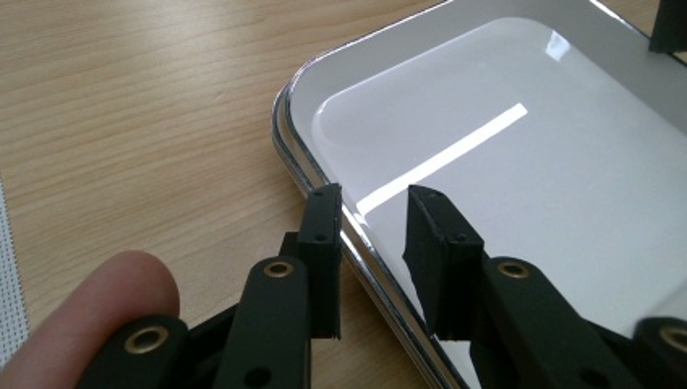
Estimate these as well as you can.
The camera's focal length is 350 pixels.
Say the depth of point (443, 286).
(A) 27.7 centimeters (B) 7.4 centimeters (C) 14.3 centimeters (D) 53.7 centimeters
Answer: (B)
Give me the depth of point (410, 159).
(A) 34.1 centimeters (B) 15.7 centimeters
Answer: (B)
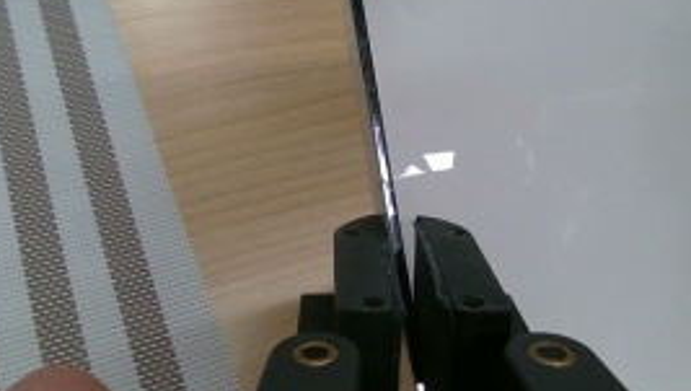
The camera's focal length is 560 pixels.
Say the depth of point (619, 296).
(A) 15.2 centimeters (B) 32.6 centimeters (C) 70.3 centimeters (D) 7.0 centimeters
Answer: (A)
Give me the depth of point (425, 283).
(A) 8.8 centimeters (B) 13.4 centimeters
Answer: (A)
